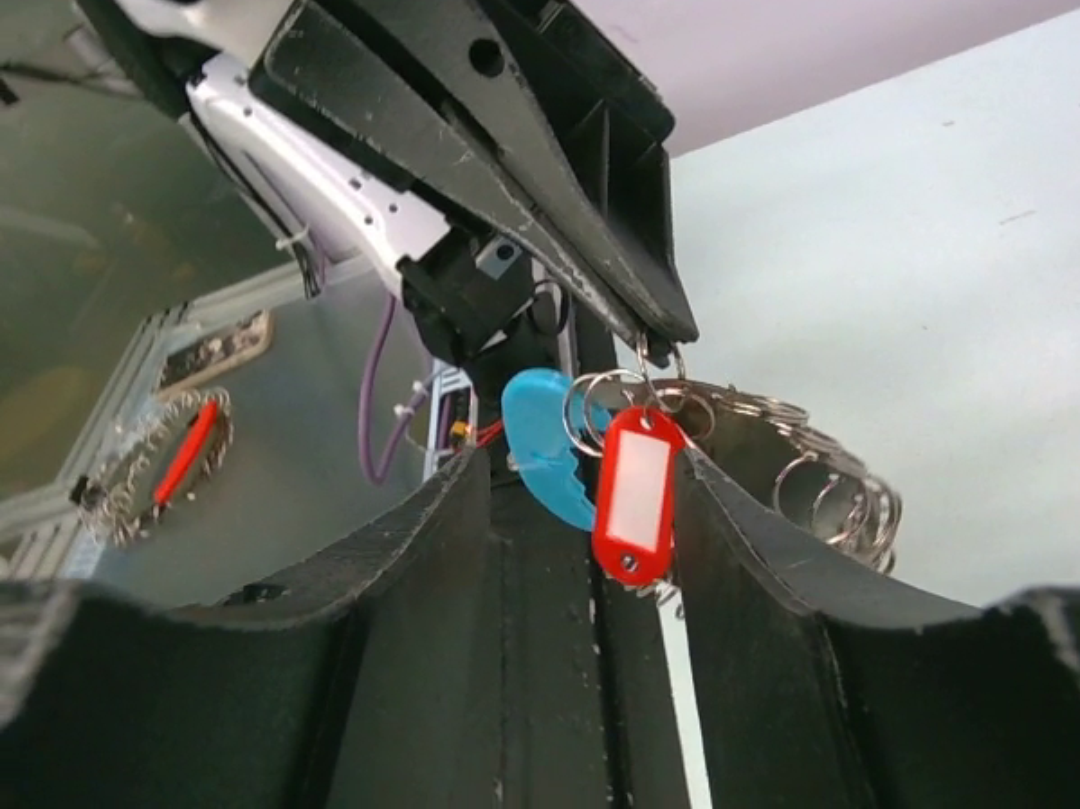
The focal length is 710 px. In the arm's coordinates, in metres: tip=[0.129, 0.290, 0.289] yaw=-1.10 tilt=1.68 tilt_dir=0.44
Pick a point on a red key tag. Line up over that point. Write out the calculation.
Red key tag: pixel (642, 438)
Where the gripper would land: (608, 512)
Offset right in the picture ~ 0.011 m
Offset up in the picture ~ 0.013 m
Picture right, in the arm's axes = (cos(yaw), sin(yaw)) = (cos(-1.10), sin(-1.10)) = (0.454, -0.891)
Picture up, in the arm's axes = (-sin(yaw), cos(yaw)) = (0.891, 0.454)
Move = offset right * picture right + offset up * picture up = 0.011 * (0.454, -0.891) + 0.013 * (0.891, 0.454) = (0.017, -0.004) m
New position = tip + move = (0.129, 0.290) + (0.017, -0.004) = (0.146, 0.286) m
Length of the move = sqrt(0.017**2 + (-0.004)**2) = 0.017 m
Already lined up (within 0.02 m)? 0.017 < 0.02, so yes
